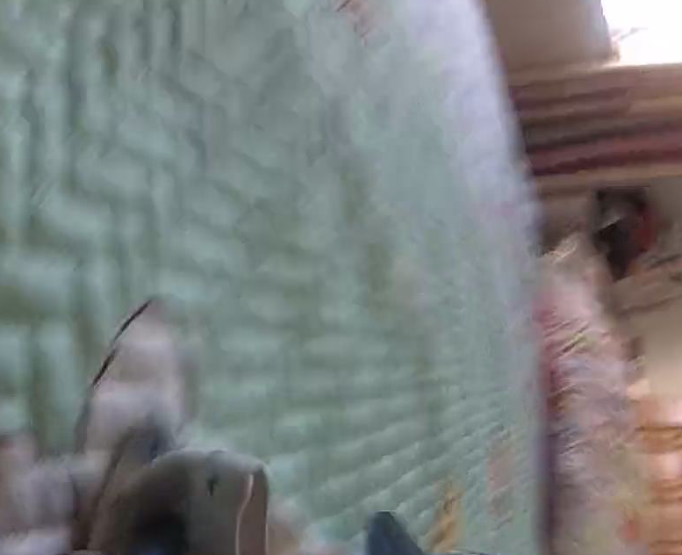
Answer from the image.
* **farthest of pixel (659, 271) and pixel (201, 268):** pixel (659, 271)
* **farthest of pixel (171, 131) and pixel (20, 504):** pixel (171, 131)
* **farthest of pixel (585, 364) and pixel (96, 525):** pixel (585, 364)
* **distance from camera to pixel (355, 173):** 0.362 m
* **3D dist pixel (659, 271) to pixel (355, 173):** 2.257 m
